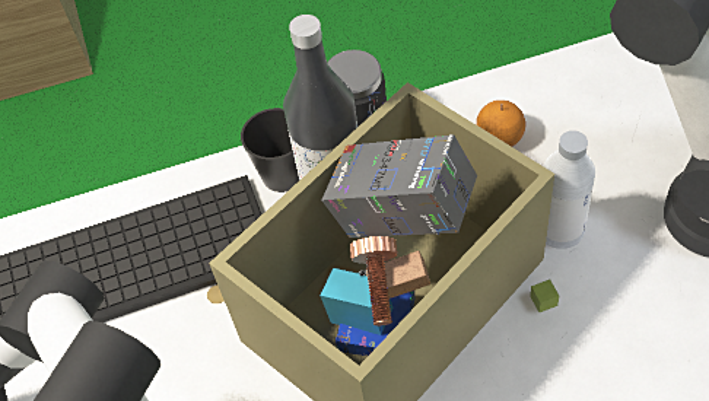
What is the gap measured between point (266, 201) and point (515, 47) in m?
1.218

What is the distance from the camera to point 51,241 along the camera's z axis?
122.2 cm

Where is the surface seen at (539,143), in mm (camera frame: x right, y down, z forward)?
(233, -72, 1260)

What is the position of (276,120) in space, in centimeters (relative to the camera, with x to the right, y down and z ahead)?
(-9.4, -9.7, 123.2)

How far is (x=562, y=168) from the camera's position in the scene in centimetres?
106.4

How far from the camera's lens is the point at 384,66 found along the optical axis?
2.307 meters

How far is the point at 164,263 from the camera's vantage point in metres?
1.187

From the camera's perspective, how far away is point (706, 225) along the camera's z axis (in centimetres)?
112.9

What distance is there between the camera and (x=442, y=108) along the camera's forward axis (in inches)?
42.76

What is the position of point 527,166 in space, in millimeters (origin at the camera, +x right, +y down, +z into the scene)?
(179, -35, 1032)

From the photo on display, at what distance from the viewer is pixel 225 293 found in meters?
1.037

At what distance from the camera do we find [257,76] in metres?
2.321

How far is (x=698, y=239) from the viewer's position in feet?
3.686
